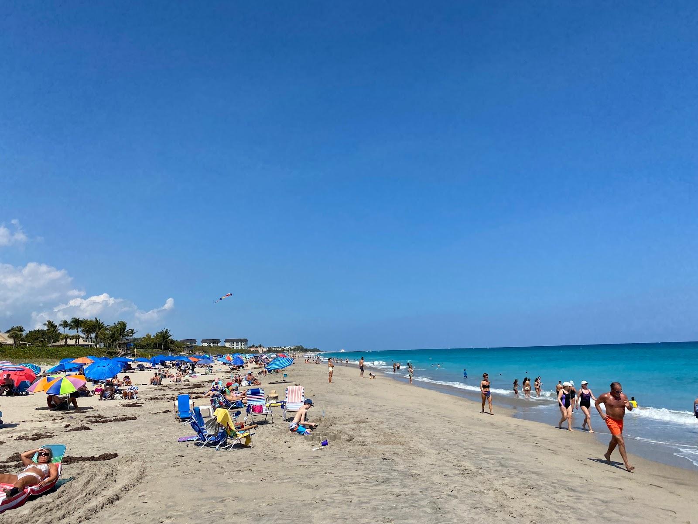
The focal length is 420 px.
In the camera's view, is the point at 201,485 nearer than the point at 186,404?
Yes

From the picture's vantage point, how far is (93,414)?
13.9 meters

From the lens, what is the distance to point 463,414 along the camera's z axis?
15047 millimetres

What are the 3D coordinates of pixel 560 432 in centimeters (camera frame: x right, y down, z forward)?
(613, 492, 1220)

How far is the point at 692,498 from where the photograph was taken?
6.63 m

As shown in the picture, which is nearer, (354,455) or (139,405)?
(354,455)

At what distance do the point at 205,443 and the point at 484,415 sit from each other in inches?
411

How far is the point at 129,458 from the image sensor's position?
7961 mm

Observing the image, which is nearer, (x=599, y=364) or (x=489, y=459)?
(x=489, y=459)

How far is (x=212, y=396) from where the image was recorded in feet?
51.1

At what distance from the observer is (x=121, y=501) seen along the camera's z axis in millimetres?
5754

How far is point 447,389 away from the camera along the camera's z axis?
28.3 m

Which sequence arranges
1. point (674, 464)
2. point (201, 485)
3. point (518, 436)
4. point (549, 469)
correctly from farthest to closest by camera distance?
point (518, 436), point (674, 464), point (549, 469), point (201, 485)

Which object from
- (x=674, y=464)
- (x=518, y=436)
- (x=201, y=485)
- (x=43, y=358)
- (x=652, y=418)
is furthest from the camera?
(x=43, y=358)

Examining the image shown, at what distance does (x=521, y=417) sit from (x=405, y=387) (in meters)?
12.6

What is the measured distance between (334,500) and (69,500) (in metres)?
3.63

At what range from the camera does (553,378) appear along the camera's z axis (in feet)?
131

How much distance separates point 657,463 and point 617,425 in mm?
2436

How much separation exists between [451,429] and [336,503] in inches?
262

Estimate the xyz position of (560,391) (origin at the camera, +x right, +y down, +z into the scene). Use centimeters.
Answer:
(679, 416, 1355)

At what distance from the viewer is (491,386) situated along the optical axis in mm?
32750

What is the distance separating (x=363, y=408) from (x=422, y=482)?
27.4 ft

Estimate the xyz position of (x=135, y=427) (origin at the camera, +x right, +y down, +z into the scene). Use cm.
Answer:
(-579, 449, 1146)
